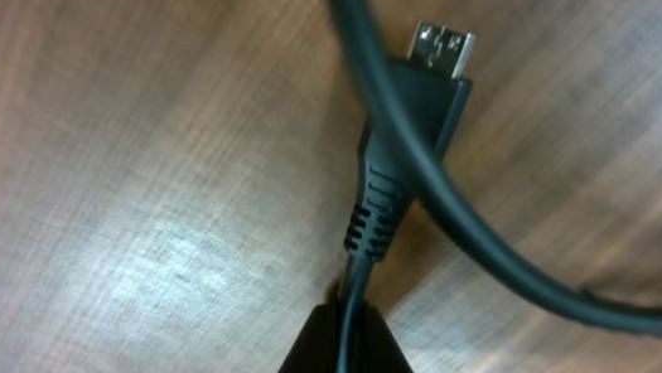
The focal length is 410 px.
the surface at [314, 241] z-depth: 9.4 cm
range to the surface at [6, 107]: 9.6 cm
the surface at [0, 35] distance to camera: 9.1 cm
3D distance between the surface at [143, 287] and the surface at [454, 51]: 9.2 cm
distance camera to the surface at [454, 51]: 7.1 cm
